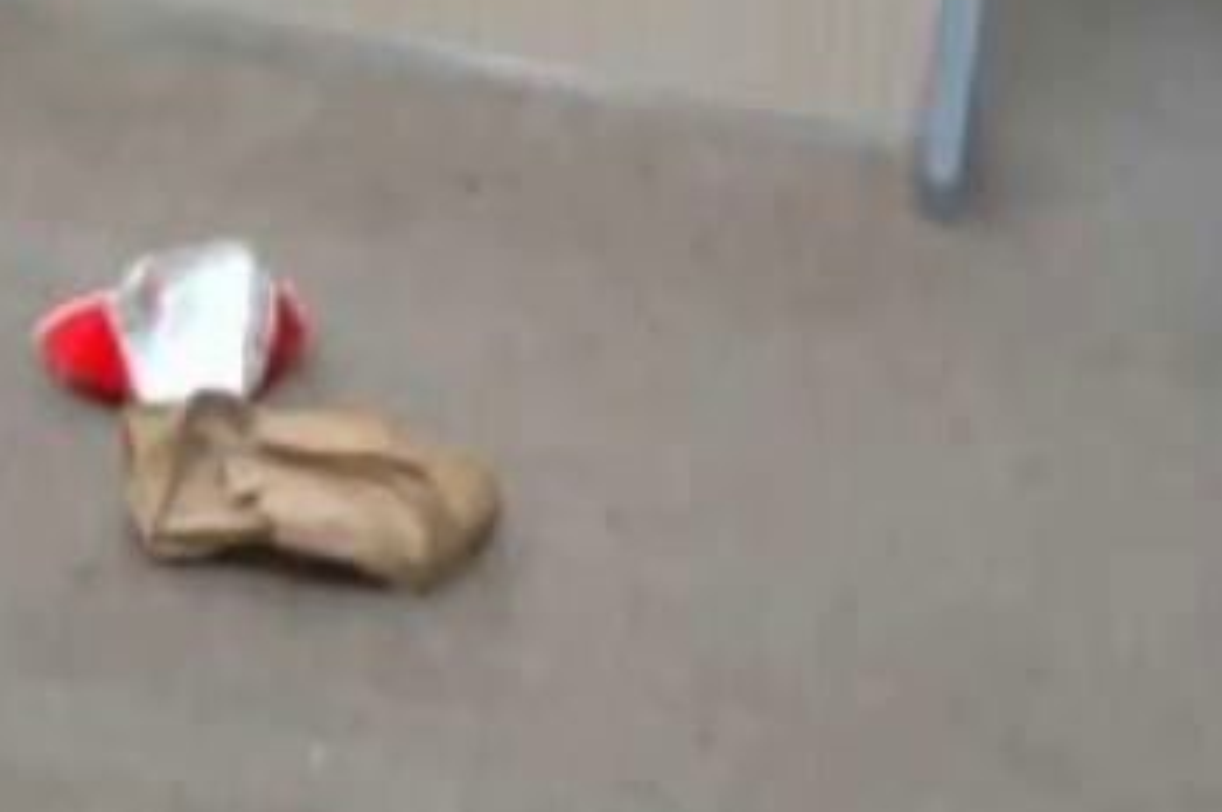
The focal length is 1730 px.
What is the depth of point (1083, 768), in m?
0.849
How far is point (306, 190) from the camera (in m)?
1.305
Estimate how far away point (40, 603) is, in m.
0.872
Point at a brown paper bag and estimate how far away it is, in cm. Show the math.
Pixel: (225, 477)
Edge pixels: (125, 468), (500, 512)
Apparent size = sqrt((500 - 125)^2 + (512 - 468)^2) = 378 px
Physical size ≈ 20.1 cm
Distance = focal length * physical size / apparent size = 1730 * 20.1 / 378 = 92.0 cm
